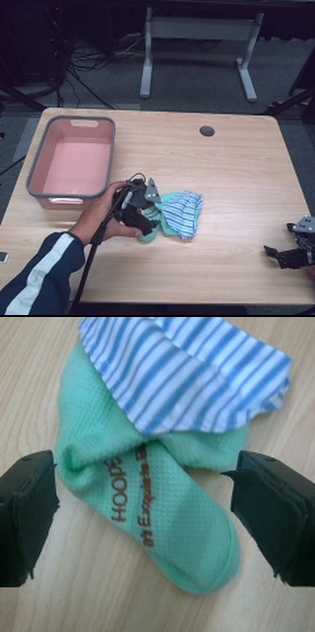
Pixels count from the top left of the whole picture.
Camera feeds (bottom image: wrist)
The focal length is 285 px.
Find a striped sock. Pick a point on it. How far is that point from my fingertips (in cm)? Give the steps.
Where the fingertips would meet: at (150, 490), depth ≈ 11.2 cm
Striped sock: at (186, 376), depth ≈ 14.6 cm
Ahead = object depth - fingertip depth = 14.6 - 11.2 = 3.4 cm
Right of the fingertips ≈ 2.2 cm
Down from the fingertips ≈ -5.7 cm
Total distance = sqrt(ahead^2 + right^2 + down^2) = sqrt(3.4^2 + 2.2^2 + (-5.7)^2) = 7.0 cm
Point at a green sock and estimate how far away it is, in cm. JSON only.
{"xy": [155, 514], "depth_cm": 13.6}
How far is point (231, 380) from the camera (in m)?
0.165
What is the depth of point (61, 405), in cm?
17.3
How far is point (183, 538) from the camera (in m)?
0.135
